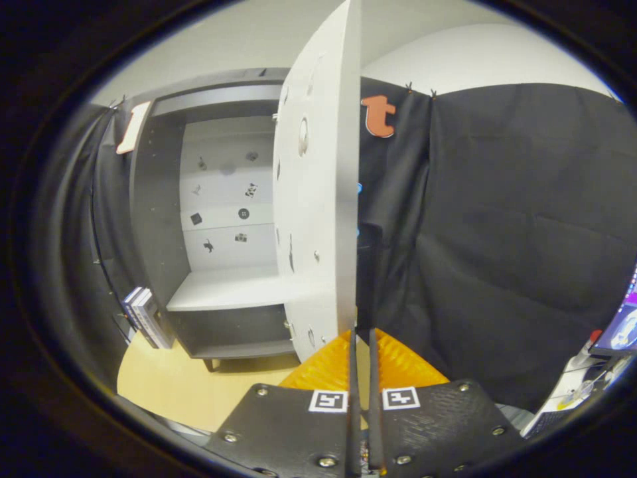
the white shelf at pixel (231, 291) distance from lens: 53.5 centimeters
the spot at (257, 121) distance from lens: 61.7 centimeters
further back: the spot at (218, 294) or the spot at (247, 157): the spot at (247, 157)
